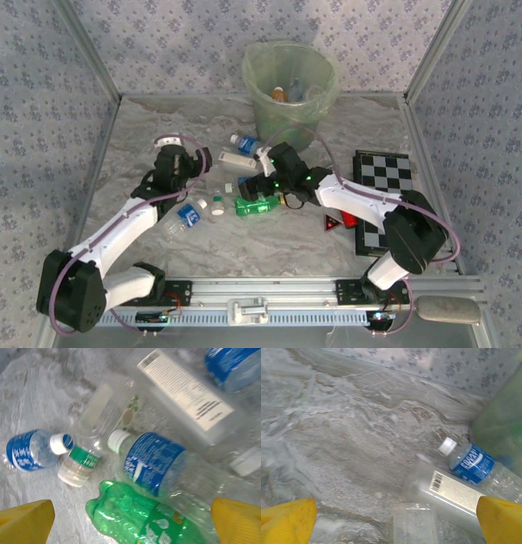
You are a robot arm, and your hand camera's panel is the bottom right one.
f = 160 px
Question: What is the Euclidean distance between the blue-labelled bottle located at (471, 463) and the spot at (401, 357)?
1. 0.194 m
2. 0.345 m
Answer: 2

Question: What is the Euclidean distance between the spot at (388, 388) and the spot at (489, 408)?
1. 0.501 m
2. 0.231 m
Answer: 2

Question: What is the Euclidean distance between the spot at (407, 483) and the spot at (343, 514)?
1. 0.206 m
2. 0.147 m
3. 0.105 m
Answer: 3

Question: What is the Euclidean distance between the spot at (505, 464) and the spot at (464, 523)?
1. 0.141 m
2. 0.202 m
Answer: 1

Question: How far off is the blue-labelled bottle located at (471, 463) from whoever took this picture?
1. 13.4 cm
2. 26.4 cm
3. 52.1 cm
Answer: 2

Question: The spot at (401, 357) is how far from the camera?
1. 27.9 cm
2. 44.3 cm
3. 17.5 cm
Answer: 2

